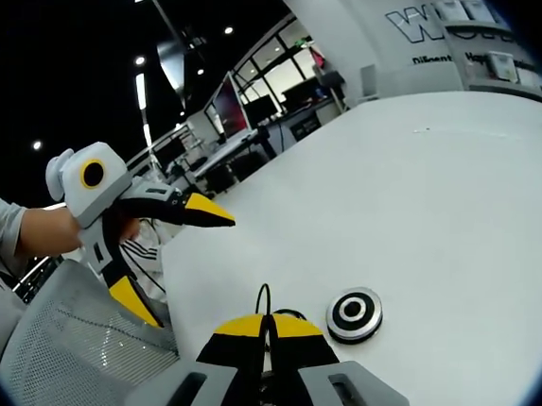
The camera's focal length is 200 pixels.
Of the spot at (412, 76) and the spot at (178, 152), the one farther from the camera is the spot at (178, 152).
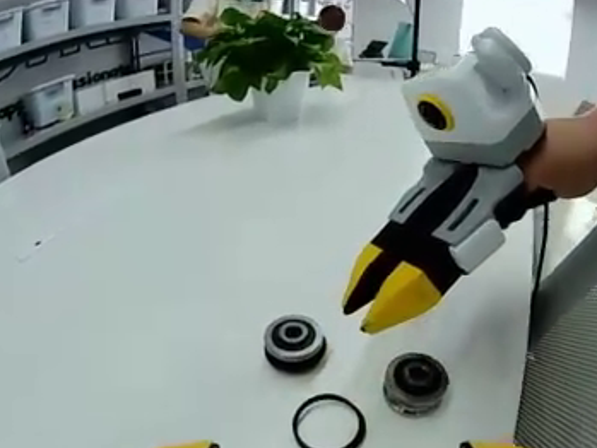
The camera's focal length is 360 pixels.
Of the spot at (380, 233) and the spot at (471, 248), the one farther from the camera is the spot at (380, 233).
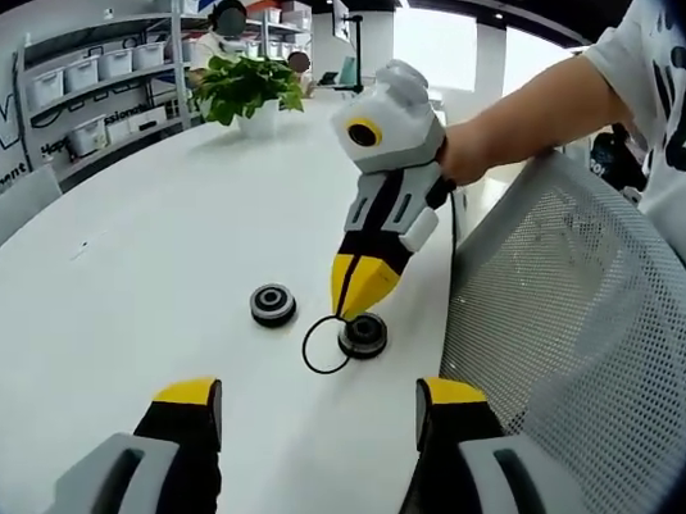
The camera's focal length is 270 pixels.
Of the spot at (521, 339) and the spot at (241, 281), the one farther from the camera is the spot at (241, 281).
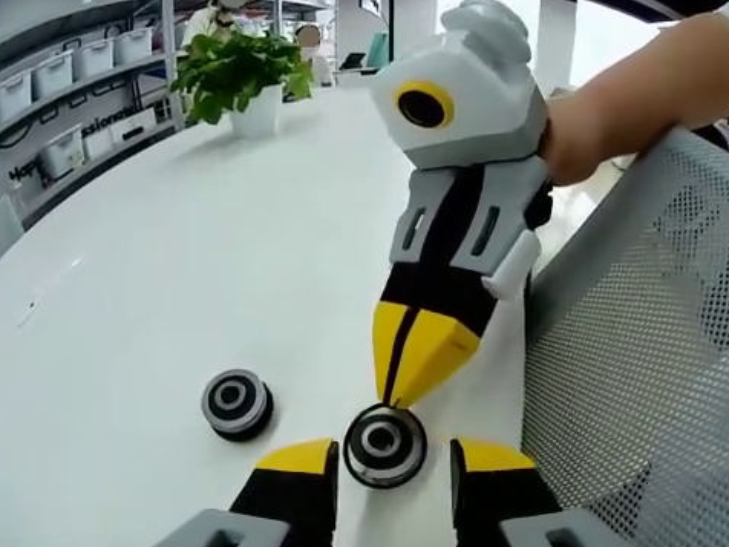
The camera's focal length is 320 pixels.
Of the spot at (449, 120) and the spot at (326, 463), the one farther from the camera is the spot at (449, 120).
